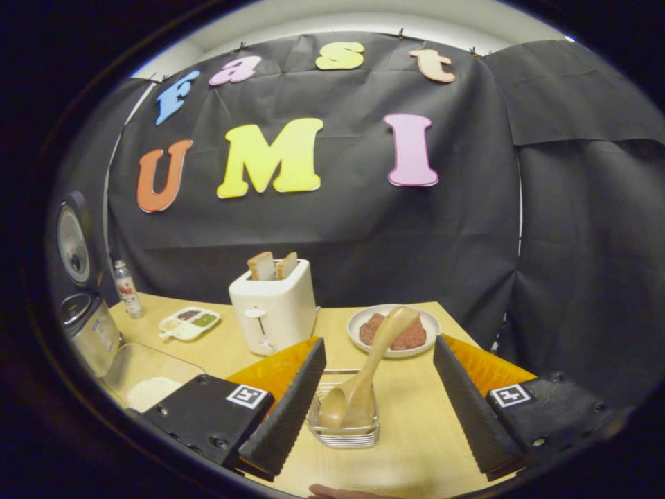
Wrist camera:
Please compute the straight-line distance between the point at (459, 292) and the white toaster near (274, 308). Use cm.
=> About 62 cm, straight-line.
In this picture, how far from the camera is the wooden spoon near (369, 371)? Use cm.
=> Its depth is about 20 cm.
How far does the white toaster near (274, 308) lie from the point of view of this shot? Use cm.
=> 35 cm.
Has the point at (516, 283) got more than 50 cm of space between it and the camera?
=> Yep
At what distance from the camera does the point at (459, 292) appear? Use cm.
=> The point at (459, 292) sits about 66 cm away.
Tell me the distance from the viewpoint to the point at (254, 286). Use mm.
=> 356 mm or so.
